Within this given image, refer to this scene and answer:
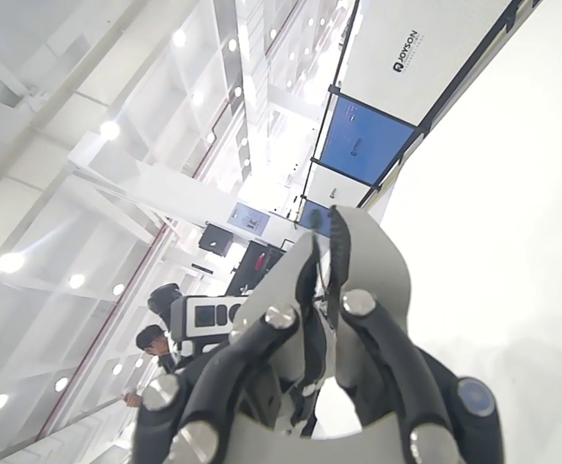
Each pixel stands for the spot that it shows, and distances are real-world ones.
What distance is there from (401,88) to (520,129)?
9.615ft

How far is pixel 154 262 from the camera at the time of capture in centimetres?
900.5

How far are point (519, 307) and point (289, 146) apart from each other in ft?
31.38

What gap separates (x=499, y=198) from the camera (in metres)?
0.27

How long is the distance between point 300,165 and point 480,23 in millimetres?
7356

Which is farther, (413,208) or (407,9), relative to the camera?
(407,9)

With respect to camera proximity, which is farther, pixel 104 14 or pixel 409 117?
pixel 104 14

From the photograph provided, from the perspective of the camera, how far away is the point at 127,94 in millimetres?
6320

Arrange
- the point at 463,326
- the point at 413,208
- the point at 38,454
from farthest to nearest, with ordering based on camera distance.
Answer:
the point at 38,454 > the point at 413,208 > the point at 463,326

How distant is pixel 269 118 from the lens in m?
9.45

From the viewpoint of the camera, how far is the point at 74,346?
824.2 cm

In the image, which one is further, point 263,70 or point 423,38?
point 263,70

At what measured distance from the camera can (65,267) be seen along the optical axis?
718.1 cm

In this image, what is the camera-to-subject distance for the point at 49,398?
8.18m

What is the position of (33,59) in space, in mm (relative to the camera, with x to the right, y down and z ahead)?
(-4062, -2915, 5928)

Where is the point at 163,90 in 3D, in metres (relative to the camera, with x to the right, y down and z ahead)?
(-2.477, -3.180, 7.414)

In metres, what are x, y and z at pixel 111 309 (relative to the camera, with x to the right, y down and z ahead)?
(-4.314, 2.052, 8.904)

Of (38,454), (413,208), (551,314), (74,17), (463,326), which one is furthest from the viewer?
(38,454)

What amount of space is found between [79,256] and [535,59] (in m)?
8.40

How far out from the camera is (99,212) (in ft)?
24.14

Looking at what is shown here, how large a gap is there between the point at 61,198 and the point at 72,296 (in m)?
2.46

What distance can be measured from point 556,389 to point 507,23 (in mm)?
2782

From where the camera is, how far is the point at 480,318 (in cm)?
23.1
